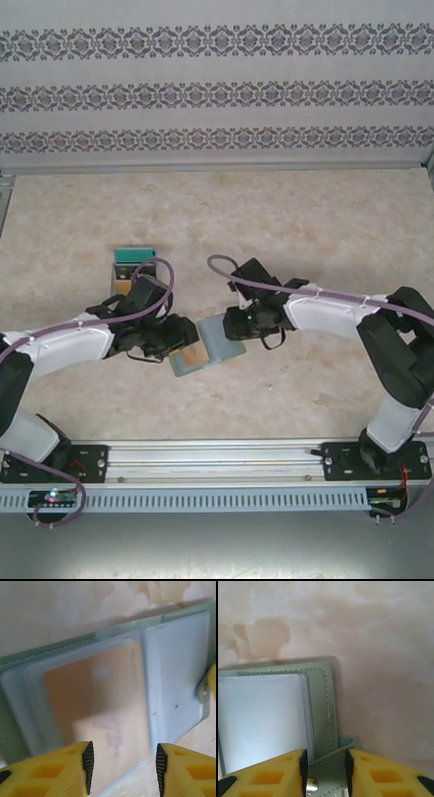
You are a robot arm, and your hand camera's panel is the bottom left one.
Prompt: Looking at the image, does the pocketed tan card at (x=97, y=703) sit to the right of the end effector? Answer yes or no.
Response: no

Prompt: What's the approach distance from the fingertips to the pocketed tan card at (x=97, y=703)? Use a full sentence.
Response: The along-axis distance from the fingertips to the pocketed tan card at (x=97, y=703) works out to 2.4 cm.

